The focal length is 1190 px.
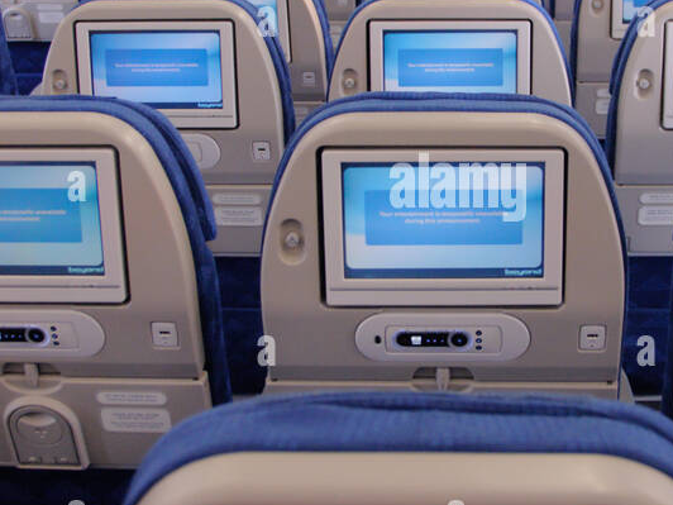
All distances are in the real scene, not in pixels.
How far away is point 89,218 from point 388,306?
0.54 m

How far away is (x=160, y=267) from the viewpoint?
83.7 inches

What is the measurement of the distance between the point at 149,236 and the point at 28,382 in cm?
41

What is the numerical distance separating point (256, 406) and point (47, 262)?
128 cm

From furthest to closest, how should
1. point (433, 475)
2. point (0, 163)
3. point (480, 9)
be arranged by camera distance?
point (480, 9) → point (0, 163) → point (433, 475)

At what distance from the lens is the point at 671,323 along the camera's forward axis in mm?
2146

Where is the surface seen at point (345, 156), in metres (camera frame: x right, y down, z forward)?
(0.02, -0.16, 1.98)

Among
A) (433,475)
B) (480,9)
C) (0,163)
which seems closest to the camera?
(433,475)

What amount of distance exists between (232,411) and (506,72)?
2.74m

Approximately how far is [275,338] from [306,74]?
2.62 m

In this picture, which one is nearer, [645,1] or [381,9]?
[381,9]

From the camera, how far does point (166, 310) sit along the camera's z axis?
217 centimetres

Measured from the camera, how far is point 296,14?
4503 mm

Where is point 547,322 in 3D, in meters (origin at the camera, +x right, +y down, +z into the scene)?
(0.37, 0.12, 2.07)

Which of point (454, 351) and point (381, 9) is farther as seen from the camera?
point (381, 9)

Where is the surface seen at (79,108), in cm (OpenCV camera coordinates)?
(-43, -24, 208)

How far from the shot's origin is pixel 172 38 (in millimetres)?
3544

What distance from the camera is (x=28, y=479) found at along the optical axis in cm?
245

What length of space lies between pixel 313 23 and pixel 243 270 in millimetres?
1167

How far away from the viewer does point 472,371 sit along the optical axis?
7.09 ft

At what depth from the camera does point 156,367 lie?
2255 mm

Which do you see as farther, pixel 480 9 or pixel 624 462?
pixel 480 9

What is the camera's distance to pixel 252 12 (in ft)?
11.6
